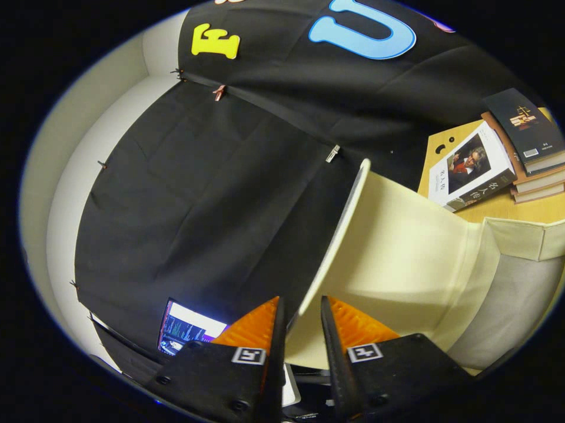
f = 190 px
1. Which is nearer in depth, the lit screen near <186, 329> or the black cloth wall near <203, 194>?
lit screen
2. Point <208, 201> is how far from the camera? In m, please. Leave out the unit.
0.808
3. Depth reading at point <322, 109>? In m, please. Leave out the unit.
0.766
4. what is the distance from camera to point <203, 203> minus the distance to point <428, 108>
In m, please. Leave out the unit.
0.362
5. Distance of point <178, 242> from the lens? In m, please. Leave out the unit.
0.765
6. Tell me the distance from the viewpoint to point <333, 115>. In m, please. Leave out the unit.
0.765
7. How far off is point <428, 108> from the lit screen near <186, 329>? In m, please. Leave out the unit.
1.339
